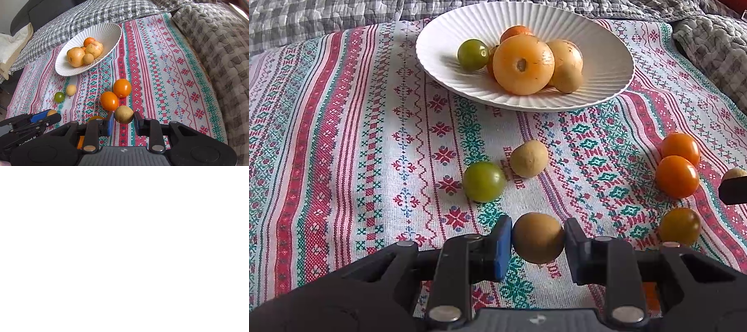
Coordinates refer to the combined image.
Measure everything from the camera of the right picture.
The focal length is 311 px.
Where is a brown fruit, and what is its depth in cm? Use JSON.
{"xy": [538, 237], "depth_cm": 13.2}
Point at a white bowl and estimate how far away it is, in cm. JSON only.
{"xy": [588, 34], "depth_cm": 33.3}
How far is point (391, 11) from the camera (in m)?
0.34
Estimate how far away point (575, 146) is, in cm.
25.1
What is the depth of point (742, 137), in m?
0.29
